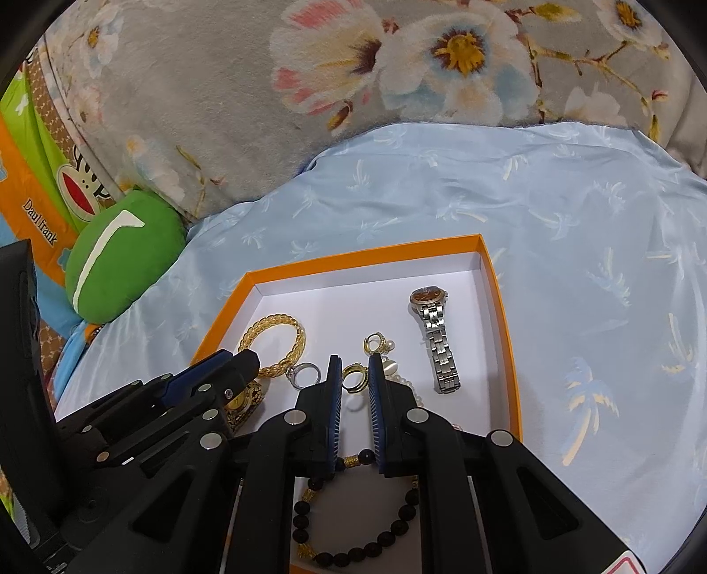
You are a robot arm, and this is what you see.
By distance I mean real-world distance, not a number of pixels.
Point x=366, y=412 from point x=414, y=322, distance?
6.7 centimetres

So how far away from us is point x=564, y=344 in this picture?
12.5 centimetres

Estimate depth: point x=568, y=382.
10.9 centimetres

